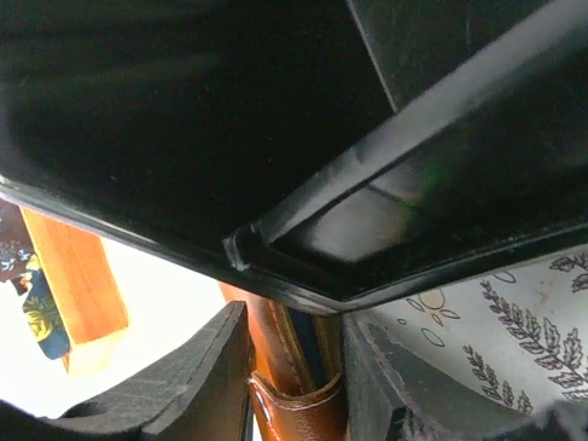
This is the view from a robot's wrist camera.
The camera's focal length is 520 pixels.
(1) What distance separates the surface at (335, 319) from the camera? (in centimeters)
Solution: 13.9 cm
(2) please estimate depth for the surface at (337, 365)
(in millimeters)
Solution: 139 mm
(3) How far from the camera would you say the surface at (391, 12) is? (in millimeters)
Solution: 105 mm
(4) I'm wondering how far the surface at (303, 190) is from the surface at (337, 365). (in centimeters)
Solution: 7.9 cm
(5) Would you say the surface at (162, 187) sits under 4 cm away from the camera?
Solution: Nope
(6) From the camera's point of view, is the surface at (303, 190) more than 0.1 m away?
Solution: Nope
